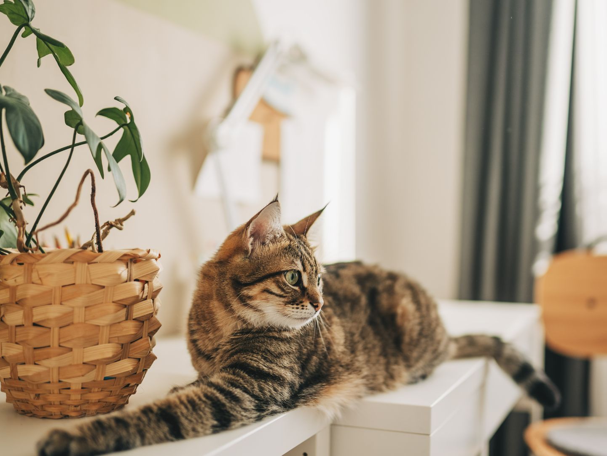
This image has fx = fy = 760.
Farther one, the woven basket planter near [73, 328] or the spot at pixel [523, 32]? It's the spot at pixel [523, 32].
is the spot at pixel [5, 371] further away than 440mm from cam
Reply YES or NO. YES
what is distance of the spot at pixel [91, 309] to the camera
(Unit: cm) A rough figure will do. Its depth is about 77cm.
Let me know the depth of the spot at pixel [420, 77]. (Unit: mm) Its depth is about 2345mm.
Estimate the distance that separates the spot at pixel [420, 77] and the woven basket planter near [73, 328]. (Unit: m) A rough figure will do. Roughly 1.75m in a straight line.
